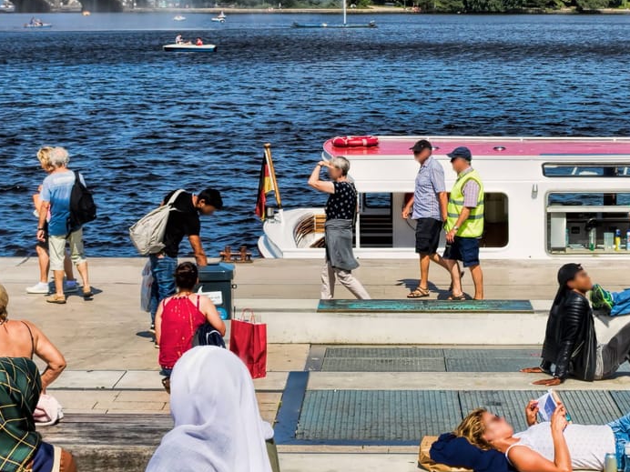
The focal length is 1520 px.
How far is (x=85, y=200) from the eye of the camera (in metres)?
18.2

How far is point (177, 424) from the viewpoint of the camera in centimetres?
655

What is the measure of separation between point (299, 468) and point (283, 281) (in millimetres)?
9648

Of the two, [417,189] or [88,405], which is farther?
[417,189]

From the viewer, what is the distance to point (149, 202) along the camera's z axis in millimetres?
47267

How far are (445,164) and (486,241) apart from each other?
63.3 inches

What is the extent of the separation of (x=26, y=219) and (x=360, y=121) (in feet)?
105

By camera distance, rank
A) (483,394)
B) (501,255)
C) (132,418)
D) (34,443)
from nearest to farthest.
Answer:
1. (34,443)
2. (132,418)
3. (483,394)
4. (501,255)

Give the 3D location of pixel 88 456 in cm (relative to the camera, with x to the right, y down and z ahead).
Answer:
(-145, 143, 1002)

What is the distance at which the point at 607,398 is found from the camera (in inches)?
489

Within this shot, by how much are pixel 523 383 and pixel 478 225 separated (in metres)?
4.34

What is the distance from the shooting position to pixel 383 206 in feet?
76.3

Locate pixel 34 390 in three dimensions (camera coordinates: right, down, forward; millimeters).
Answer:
(-1275, 708, 7128)

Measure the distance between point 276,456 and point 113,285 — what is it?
12.8 metres

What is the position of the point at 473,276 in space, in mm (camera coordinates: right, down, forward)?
(1822, 471, 17361)

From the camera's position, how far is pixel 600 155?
21.8 m

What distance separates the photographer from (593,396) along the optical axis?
12485mm

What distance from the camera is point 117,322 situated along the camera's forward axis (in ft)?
56.0

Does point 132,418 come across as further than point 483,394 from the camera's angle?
No

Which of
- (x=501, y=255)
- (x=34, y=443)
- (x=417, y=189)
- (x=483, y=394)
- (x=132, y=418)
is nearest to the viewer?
(x=34, y=443)

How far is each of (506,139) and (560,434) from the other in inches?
579

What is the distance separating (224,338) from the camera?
11962mm

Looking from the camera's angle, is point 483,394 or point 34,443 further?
point 483,394
